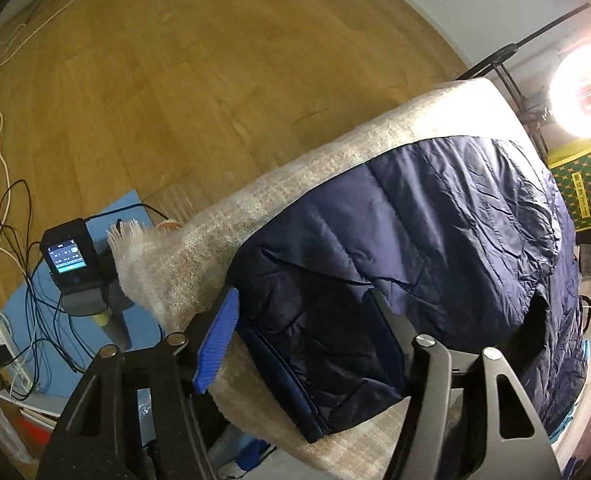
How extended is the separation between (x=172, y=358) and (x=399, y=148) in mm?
175

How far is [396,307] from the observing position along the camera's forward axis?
0.13m

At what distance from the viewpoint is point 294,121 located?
2.027 feet

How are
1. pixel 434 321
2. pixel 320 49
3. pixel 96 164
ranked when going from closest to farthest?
pixel 434 321
pixel 96 164
pixel 320 49

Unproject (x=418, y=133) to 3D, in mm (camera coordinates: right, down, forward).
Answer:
(100, -86, 170)

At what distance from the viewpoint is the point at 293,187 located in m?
0.14

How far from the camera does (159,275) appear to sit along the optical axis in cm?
11.2

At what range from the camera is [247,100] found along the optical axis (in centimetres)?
59.1

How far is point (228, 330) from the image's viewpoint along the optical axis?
0.309 ft

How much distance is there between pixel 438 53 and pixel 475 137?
1.21 metres

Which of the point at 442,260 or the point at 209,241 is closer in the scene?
the point at 209,241

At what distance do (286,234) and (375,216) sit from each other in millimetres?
53

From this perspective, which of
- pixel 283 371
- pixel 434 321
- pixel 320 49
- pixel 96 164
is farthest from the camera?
pixel 320 49

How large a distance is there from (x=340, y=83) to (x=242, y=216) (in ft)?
2.44

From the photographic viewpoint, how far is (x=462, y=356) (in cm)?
6.2

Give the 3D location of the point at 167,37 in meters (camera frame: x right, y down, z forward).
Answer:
(-0.440, -0.676, 0.536)

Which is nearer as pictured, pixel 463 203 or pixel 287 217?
pixel 287 217

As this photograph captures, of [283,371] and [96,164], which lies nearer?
[283,371]

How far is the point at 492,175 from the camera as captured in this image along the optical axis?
0.601 feet

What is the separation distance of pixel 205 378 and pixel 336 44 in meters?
0.98

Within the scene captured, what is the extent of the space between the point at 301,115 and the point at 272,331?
25.38 inches

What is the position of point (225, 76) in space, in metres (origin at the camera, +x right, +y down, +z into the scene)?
(-0.205, -0.473, 0.582)

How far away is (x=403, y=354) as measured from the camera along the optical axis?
0.07 m
